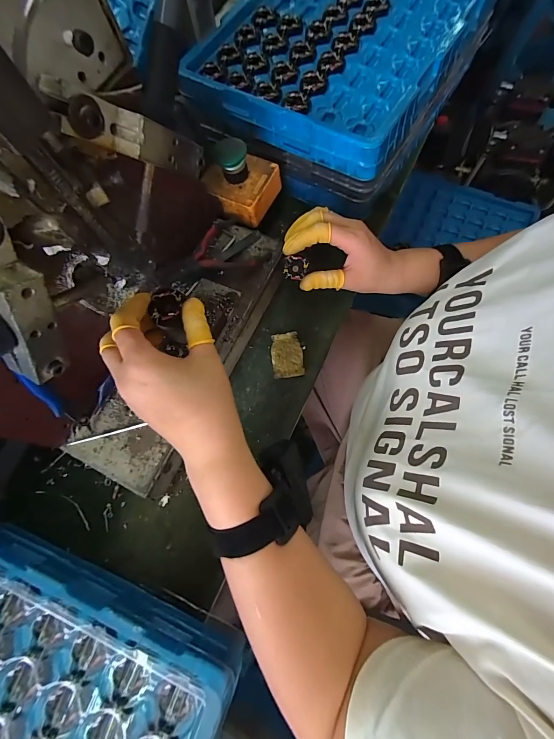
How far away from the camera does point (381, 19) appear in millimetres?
396

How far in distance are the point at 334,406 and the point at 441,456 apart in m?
0.354

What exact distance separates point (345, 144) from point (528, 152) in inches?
24.35

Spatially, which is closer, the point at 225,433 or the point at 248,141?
the point at 225,433

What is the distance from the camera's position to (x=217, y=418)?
240mm

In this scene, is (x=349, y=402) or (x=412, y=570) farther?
(x=349, y=402)

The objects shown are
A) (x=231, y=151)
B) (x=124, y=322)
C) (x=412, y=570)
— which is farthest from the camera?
(x=231, y=151)

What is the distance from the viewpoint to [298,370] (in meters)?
0.381

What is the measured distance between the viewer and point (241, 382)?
0.388m

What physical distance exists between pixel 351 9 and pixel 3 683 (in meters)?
0.770

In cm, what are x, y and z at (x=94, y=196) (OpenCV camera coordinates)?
(-9.6, -9.1, 17.8)

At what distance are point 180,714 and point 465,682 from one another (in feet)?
0.704

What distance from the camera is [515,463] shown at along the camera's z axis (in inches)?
7.30

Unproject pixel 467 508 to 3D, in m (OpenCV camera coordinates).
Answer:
(0.108, 0.078, 0.192)

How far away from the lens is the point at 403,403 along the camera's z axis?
0.921 feet

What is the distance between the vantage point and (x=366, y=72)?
15.04 inches

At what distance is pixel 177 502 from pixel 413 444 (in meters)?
0.246

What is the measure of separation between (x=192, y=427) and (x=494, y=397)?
200 mm

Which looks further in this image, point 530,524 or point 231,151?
point 231,151

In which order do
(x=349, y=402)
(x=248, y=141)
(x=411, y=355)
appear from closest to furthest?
(x=411, y=355)
(x=248, y=141)
(x=349, y=402)

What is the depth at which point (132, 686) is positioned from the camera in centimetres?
27.7

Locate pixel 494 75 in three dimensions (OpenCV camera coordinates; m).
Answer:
(0.795, -1.075, 1.169)

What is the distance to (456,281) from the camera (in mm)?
293
